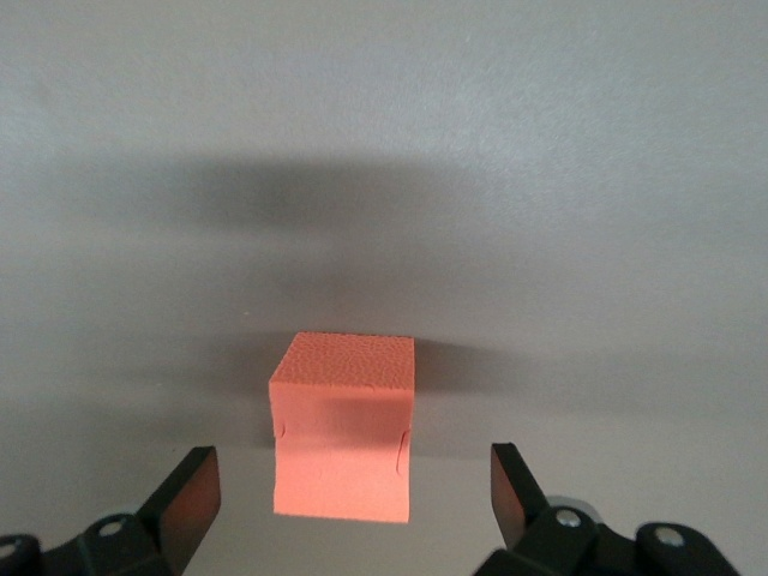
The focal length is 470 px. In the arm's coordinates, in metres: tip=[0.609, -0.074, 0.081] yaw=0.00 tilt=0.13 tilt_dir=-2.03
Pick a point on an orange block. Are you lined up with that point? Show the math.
Orange block: pixel (340, 387)
Going straight down, the gripper lands at: (365, 413)
Error right in the image: about -0.010 m
Error up in the image: about 0.012 m
Image right, in the arm's axes = (cos(yaw), sin(yaw)) = (cos(0.00), sin(0.00)) = (1.000, 0.000)
Image up, in the arm's axes = (-sin(yaw), cos(yaw)) = (0.000, 1.000)
Move = error right * image right + error up * image up = -0.010 * (1.000, 0.000) + 0.012 * (0.000, 1.000) = (-0.010, 0.012) m
Goal = tip + move = (0.609, -0.074) + (-0.010, 0.012) = (0.599, -0.062) m
Distance to move = sqrt((-0.010)^2 + 0.012^2) = 0.016 m
Lined up (within 0.02 m)? 0.016 < 0.02, so yes
